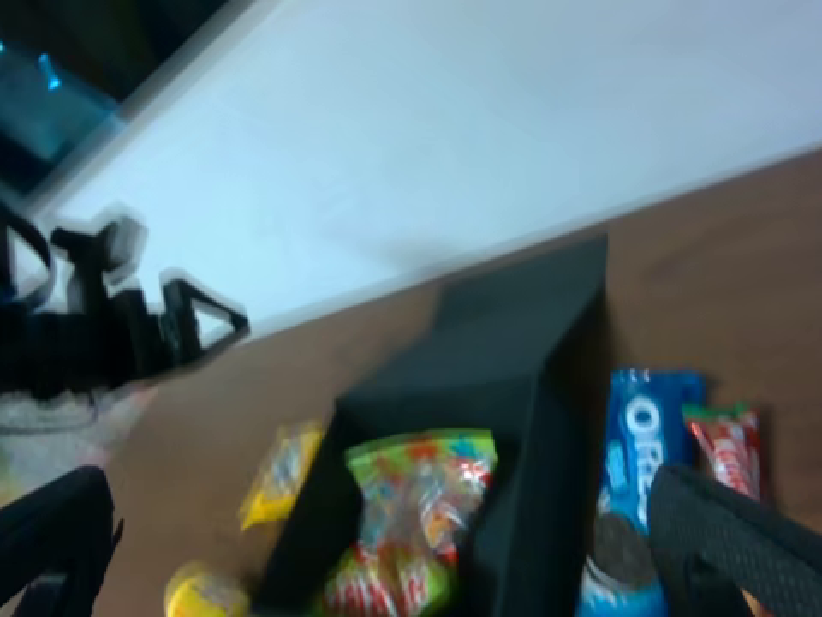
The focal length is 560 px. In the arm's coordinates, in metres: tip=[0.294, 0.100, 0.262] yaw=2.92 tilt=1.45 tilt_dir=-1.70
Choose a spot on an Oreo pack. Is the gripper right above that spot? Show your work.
Oreo pack: at (648, 443)
Spot straight below the gripper: below the picture
Offset right in the picture ≈ 0.030 m
Offset up in the picture ≈ 0.170 m
Picture right, in the arm's axes = (cos(yaw), sin(yaw)) = (cos(2.92), sin(2.92)) = (-0.976, 0.220)
Picture up, in the arm's axes = (-sin(yaw), cos(yaw)) = (-0.220, -0.976)
Move = offset right × picture right + offset up × picture up = 0.030 × (-0.976, 0.220) + 0.170 × (-0.220, -0.976) = (-0.067, -0.159) m
New position = tip + move = (0.294, 0.100) + (-0.067, -0.159) = (0.227, -0.059) m
Distance to move = √((-0.067)² + (-0.159)²) = 0.173 m
Lined up (within 0.02 m)? 0.173 ≥ 0.02, so no
